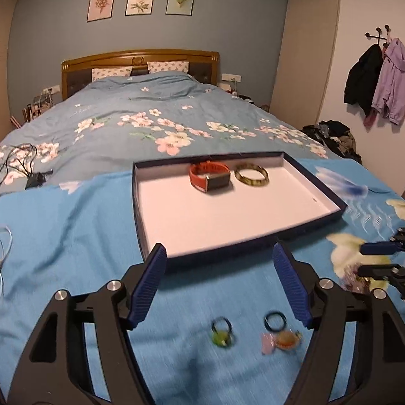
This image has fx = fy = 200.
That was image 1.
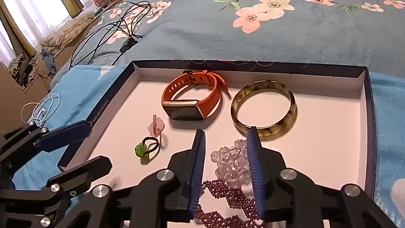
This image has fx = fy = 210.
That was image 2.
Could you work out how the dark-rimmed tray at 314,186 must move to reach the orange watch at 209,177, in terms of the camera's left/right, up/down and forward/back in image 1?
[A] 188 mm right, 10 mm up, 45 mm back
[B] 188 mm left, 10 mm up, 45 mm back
[B] 188 mm left, 10 mm up, 45 mm back
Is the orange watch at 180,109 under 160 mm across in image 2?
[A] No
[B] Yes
[B] Yes
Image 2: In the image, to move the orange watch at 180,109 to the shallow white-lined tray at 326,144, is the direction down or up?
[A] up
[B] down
[B] down
